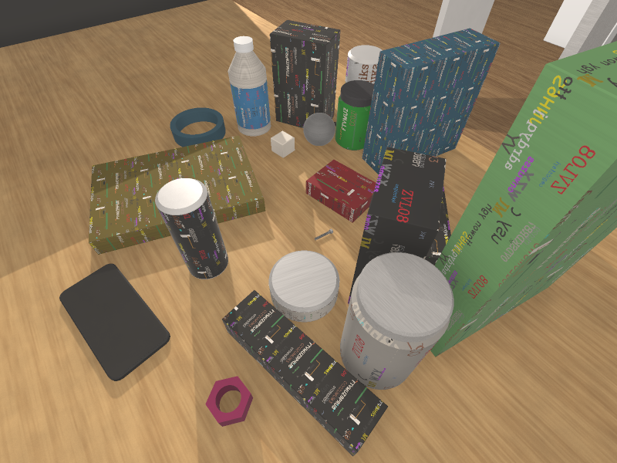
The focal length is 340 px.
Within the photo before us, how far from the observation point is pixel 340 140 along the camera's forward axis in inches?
23.54

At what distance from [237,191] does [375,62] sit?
31.9cm

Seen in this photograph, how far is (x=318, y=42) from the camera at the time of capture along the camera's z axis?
51.8 centimetres

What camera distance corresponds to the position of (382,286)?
270mm

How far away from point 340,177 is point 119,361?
0.373 meters

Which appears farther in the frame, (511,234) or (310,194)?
(310,194)

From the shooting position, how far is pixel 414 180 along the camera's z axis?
0.313 meters

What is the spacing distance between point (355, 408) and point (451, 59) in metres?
0.438

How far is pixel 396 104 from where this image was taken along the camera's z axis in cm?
46.3

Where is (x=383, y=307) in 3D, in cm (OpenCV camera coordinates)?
(5.8, 5.8, 25.9)

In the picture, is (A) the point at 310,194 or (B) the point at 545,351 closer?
(B) the point at 545,351

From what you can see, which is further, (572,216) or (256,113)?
(256,113)

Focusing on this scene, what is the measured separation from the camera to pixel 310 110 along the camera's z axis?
611mm

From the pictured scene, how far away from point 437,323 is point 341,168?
0.332 metres

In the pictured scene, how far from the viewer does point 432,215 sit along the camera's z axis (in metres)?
0.286

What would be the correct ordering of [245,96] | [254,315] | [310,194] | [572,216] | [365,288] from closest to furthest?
[572,216], [365,288], [254,315], [310,194], [245,96]

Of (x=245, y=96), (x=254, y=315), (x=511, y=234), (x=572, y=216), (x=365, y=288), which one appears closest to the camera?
(x=572, y=216)

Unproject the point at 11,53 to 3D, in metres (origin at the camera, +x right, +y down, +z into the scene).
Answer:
(-0.733, -0.438, 0.831)

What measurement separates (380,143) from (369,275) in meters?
0.312

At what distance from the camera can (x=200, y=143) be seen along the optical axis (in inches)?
22.52

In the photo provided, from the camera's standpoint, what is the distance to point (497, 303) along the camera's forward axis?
0.312 m

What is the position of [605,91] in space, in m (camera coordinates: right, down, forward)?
(0.135, -0.064, 0.153)

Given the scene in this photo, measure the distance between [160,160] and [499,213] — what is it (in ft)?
1.627
